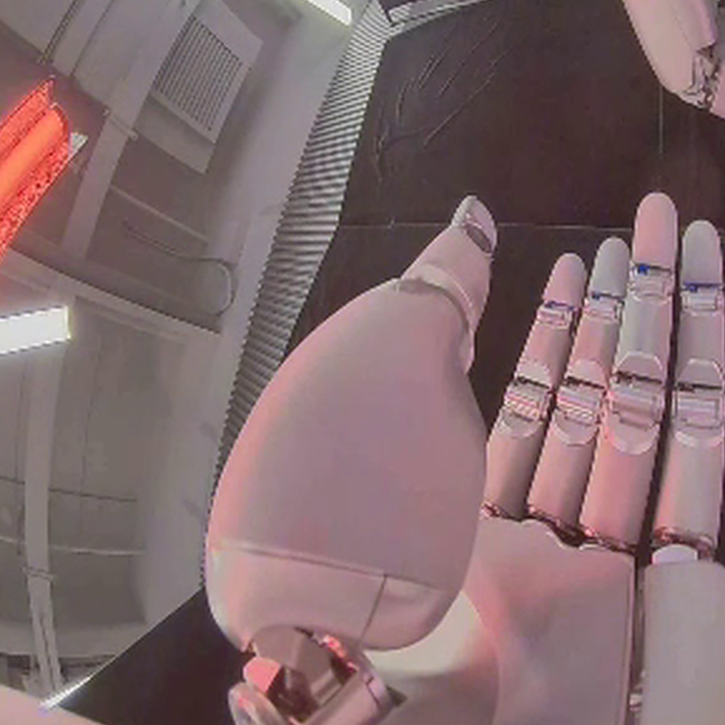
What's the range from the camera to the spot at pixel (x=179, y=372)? 1849 millimetres or so.
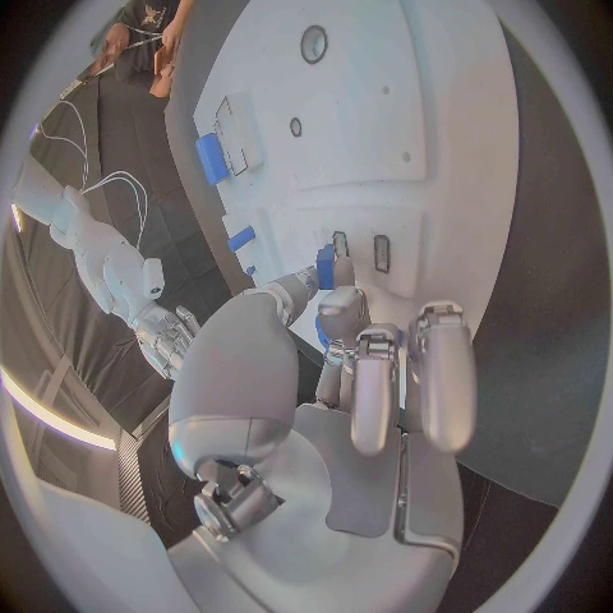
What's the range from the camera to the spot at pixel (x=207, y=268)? 1084 millimetres or so.
